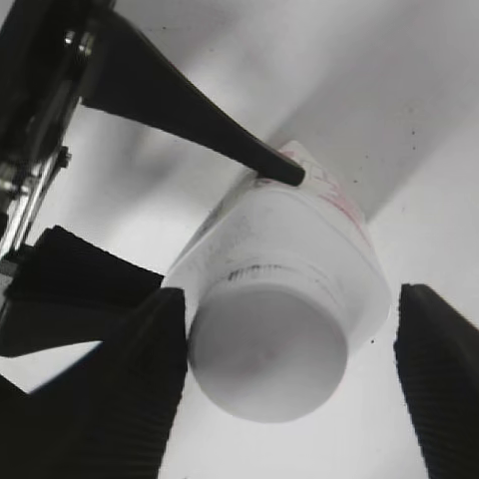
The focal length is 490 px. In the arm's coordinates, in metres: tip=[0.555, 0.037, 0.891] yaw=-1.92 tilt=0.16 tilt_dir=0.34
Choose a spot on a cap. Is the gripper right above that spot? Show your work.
Cap: at (267, 353)
Where the gripper would land: (294, 324)
Offset right in the picture ≈ -0.006 m
Offset up in the picture ≈ -0.002 m
Picture right, in the arm's axes = (cos(yaw), sin(yaw)) = (cos(-1.92), sin(-1.92)) = (-0.342, -0.940)
Picture up, in the arm's axes = (-sin(yaw), cos(yaw)) = (0.940, -0.342)
Move = offset right × picture right + offset up × picture up = -0.006 × (-0.342, -0.940) + (-0.002) × (0.940, -0.342) = (0.000, 0.006) m
Target = tip + move = (0.555, 0.037) + (0.000, 0.006) = (0.555, 0.043) m
Length of the move = √(0.000² + 0.006²) = 0.006 m
Lined up (within 0.02 m)? 0.006 < 0.02, so yes
